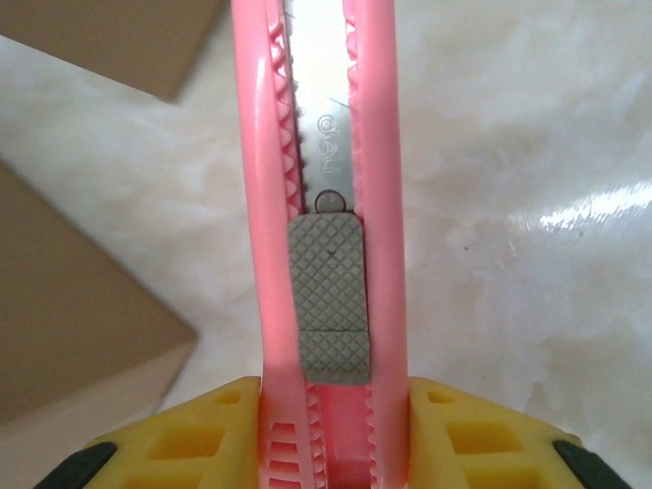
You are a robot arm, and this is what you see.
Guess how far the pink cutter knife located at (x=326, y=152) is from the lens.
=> 7.0 centimetres
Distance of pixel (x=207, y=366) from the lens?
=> 19.8 centimetres
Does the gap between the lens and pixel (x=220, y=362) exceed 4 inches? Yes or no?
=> yes
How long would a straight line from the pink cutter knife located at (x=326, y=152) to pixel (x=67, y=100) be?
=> 21.3 centimetres
